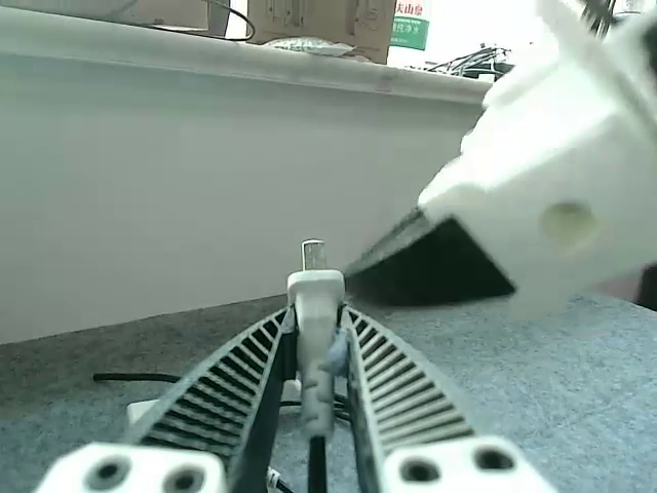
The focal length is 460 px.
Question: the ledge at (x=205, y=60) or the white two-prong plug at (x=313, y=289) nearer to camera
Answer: the white two-prong plug

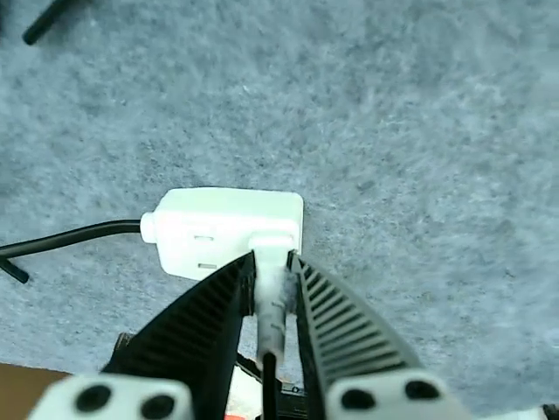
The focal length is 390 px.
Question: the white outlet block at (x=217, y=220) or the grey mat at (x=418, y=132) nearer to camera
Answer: the grey mat

